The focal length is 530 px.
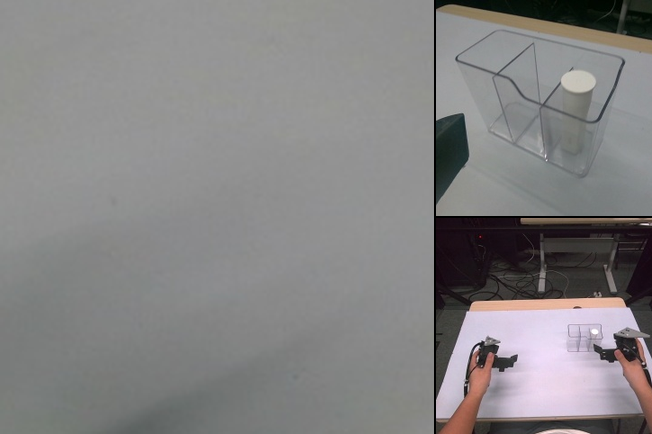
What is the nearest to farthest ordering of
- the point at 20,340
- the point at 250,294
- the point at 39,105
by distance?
1. the point at 20,340
2. the point at 250,294
3. the point at 39,105

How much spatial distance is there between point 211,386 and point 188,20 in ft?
0.503

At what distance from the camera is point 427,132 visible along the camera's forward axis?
0.713 feet

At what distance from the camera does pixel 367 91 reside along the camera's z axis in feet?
0.732

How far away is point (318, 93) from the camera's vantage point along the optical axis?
0.218 meters

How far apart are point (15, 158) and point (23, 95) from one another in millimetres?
29

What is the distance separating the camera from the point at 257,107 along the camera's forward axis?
20.7 centimetres

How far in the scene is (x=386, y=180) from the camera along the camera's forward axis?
20.0cm

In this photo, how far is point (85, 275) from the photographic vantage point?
0.158 m

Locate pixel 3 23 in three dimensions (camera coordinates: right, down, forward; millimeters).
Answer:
(-85, -77, 206)

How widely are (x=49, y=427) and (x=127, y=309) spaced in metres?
0.039

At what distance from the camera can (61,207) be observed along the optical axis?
0.553 ft

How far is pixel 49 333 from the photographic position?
147mm

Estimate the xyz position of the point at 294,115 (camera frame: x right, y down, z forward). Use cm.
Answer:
(3.0, -3.9, 20.9)

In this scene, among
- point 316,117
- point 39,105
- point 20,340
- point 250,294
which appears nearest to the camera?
point 20,340

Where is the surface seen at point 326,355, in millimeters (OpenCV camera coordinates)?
(33, 42, 160)

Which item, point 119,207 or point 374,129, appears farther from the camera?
point 374,129

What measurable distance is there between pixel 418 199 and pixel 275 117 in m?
0.061

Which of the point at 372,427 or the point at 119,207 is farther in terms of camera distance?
the point at 119,207

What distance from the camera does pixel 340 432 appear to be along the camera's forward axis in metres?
0.148

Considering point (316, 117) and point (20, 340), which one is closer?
point (20, 340)

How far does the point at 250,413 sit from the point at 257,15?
0.555 feet

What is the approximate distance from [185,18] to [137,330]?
0.140m
